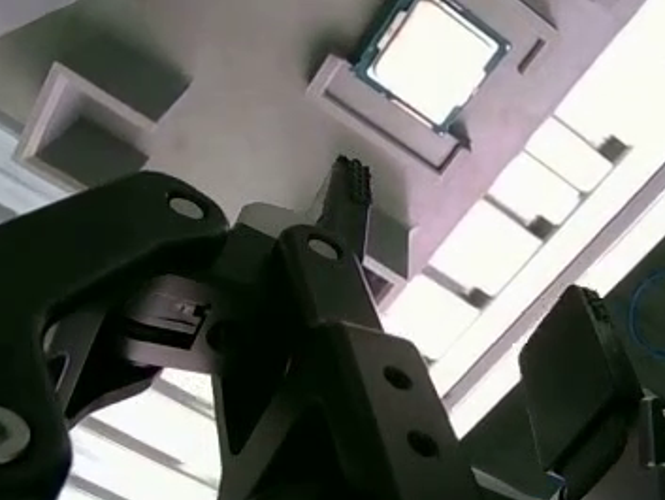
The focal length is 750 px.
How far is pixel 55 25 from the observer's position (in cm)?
26.4

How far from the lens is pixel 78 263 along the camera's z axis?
9.2cm

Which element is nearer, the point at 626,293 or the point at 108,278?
the point at 108,278

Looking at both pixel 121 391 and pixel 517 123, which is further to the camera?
pixel 517 123

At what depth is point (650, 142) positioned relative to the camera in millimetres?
268

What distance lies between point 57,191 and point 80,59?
0.07 m

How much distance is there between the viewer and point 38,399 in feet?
0.24

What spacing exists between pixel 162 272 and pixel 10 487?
43 millimetres

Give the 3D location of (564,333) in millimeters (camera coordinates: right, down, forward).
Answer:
(46, 17, 145)

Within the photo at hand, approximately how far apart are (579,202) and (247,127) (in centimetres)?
12.7

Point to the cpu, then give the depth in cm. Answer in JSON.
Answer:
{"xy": [436, 50], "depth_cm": 24.0}

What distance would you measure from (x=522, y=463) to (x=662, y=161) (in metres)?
1.29

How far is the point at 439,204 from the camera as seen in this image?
0.919 ft

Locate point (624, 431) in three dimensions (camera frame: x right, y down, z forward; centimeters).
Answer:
(4.8, 2.9, 11.6)

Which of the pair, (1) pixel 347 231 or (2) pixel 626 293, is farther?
(2) pixel 626 293

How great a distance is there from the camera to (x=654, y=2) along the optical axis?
9.67 inches

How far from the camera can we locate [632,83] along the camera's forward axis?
0.26 m

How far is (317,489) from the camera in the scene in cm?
7.8
